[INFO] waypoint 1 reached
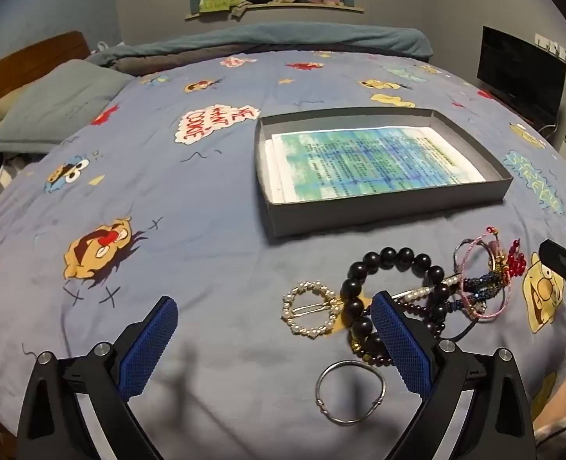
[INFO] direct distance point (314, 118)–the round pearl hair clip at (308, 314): 10.4 inches
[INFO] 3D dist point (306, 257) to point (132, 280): 5.8 inches
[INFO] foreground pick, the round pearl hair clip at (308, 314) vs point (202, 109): The round pearl hair clip at (308, 314)
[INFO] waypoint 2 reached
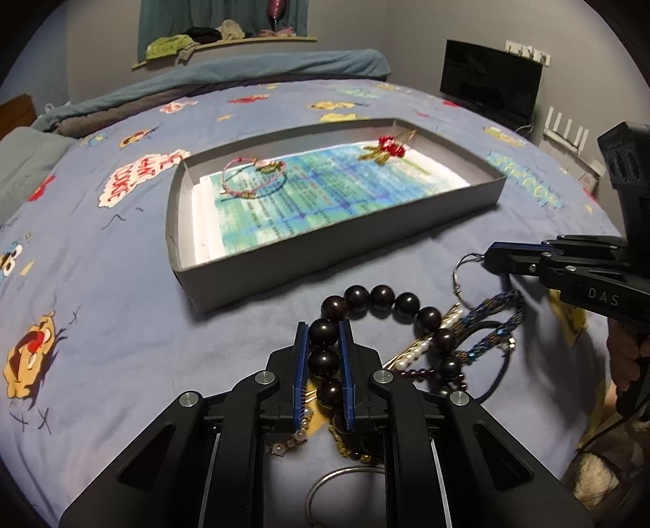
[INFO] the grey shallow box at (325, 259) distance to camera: 5.8 inches
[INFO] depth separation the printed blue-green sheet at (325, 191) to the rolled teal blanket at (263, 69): 23.5 inches
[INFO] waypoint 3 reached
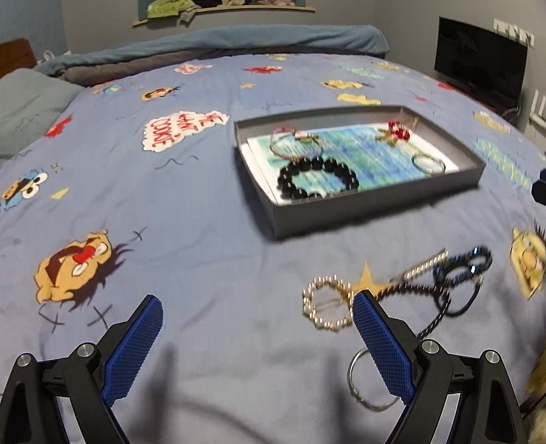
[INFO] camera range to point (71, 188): 10.5 inches
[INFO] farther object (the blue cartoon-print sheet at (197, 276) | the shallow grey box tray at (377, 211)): The shallow grey box tray
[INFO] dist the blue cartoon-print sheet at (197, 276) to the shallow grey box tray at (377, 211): 6.5 inches
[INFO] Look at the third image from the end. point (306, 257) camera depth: 7.4 inches
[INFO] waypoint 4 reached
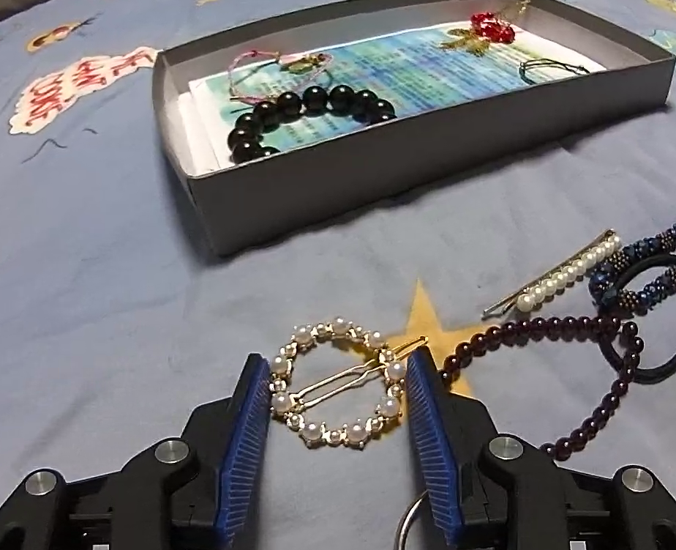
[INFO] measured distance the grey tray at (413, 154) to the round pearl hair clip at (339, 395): 3.8 inches
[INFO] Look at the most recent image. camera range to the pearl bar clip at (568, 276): 5.7 inches
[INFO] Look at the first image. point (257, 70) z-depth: 24.9 inches
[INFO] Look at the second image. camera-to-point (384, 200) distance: 8.3 inches
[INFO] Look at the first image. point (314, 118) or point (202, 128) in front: Point (314, 118)
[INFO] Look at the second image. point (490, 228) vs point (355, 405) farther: Point (490, 228)
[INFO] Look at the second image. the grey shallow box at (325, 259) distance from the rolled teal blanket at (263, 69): 44.5 inches
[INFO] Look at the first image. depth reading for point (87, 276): 6.9 inches
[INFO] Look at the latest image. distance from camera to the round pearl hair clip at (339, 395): 5.0 inches
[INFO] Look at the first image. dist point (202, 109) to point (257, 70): 13.4 inches
